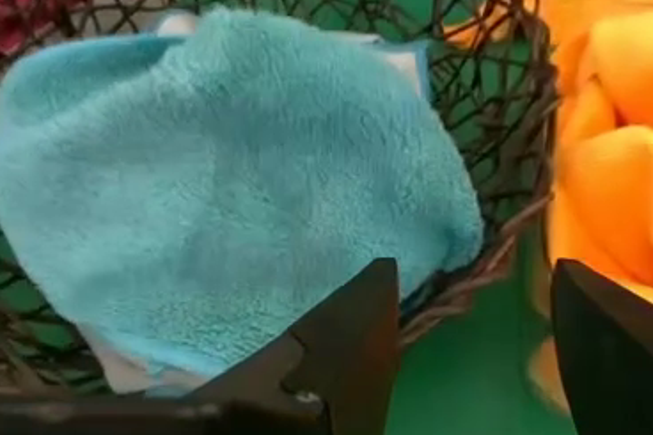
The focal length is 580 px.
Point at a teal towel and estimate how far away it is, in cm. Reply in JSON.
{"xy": [217, 162], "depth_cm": 20.3}
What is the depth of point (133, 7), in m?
0.364
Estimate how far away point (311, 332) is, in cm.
7.3
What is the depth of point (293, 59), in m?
0.188
